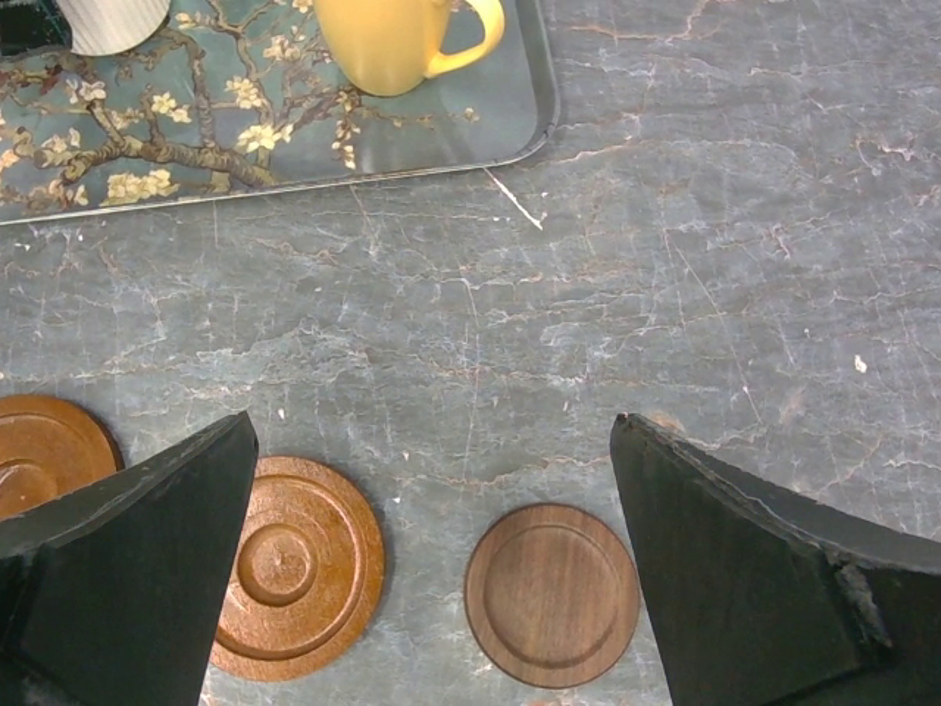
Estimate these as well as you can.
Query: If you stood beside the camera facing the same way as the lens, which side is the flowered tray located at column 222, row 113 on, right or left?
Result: left
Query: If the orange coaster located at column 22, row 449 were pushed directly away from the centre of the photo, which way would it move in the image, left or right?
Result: left
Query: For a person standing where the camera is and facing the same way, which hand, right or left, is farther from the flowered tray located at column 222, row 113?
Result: right
